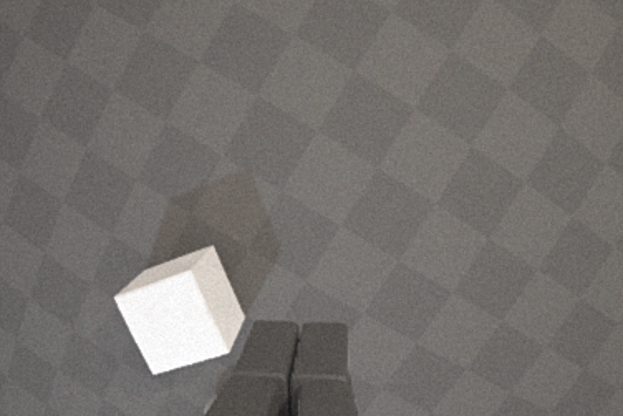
Should the hand be moved left or right to match up with the block?
Left
The block: still ahead of the fingertips after they advance 2 inches in the direction they face? Yes or no?
Yes
Which side of the fingers is the spot at (371, 241) on, and how far over?
Right: 0.8 inches
